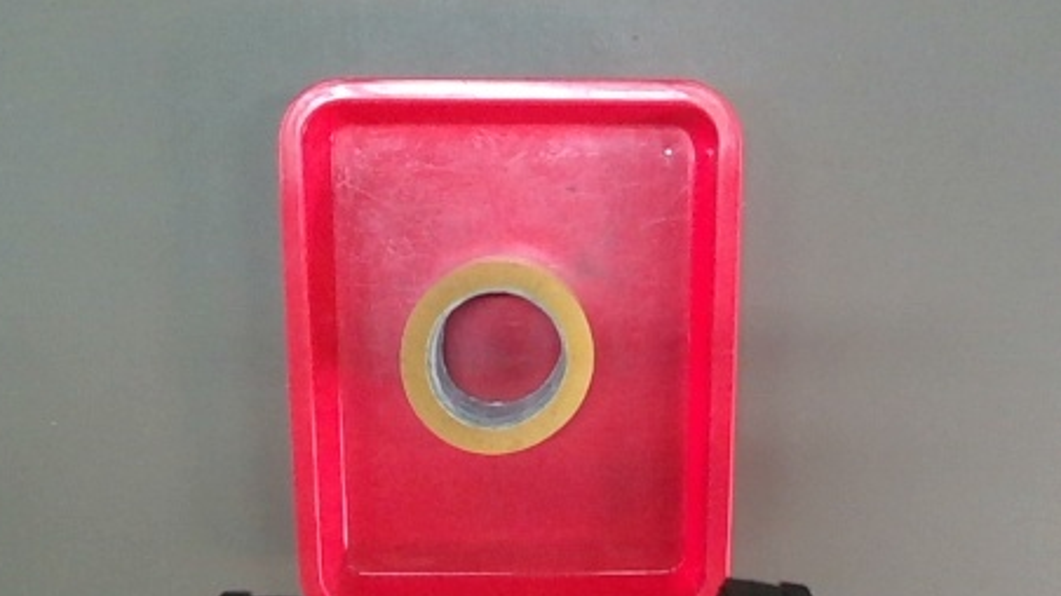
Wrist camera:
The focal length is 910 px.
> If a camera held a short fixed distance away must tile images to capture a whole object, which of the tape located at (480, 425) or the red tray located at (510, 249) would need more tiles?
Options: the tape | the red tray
the red tray
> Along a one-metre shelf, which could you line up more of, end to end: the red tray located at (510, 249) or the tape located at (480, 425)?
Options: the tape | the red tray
the tape
